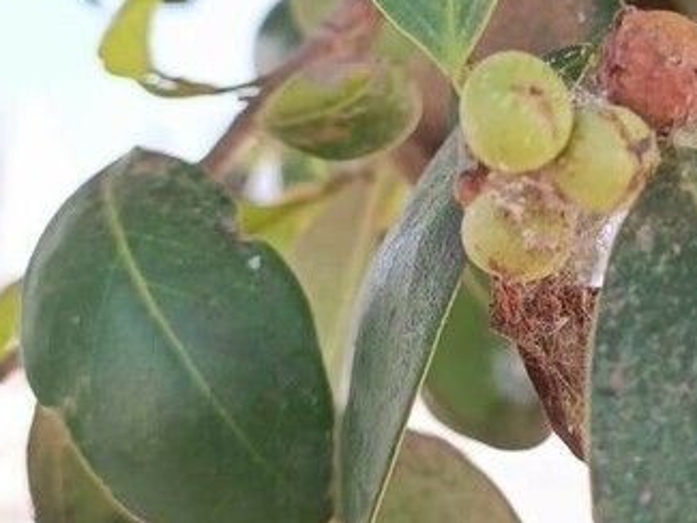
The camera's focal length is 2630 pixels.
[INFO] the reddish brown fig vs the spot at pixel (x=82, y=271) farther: the spot at pixel (x=82, y=271)
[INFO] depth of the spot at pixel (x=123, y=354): 10.2 inches
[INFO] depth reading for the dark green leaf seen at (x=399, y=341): 8.8 inches
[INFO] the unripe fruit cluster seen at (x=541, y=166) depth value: 8.0 inches
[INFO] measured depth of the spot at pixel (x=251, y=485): 10.0 inches
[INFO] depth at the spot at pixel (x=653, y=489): 7.8 inches
